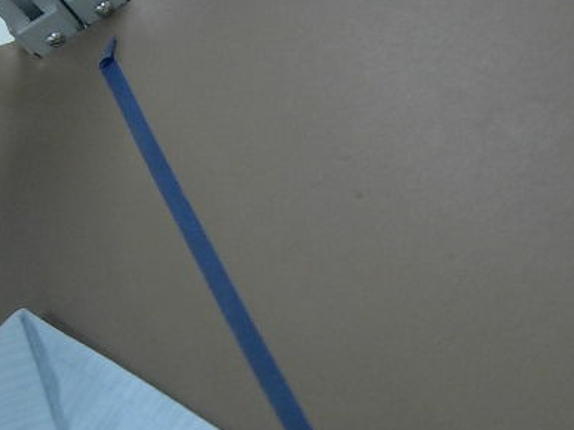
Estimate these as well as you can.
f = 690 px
The surface at (476,137) sits three hundred one millimetres from the camera.
A straight line from the surface at (521,172) to the surface at (24,171) would be two hundred fifty-six millimetres long.
Measured in 3D, the distance from the surface at (154,239) to the surface at (476,137) is one hundred fifty-seven millimetres.
In camera coordinates, the surface at (313,423) has a depth of two hundred seventy-two millimetres.
The distance from the camera to the surface at (187,349) comes out to three hundred two millimetres.
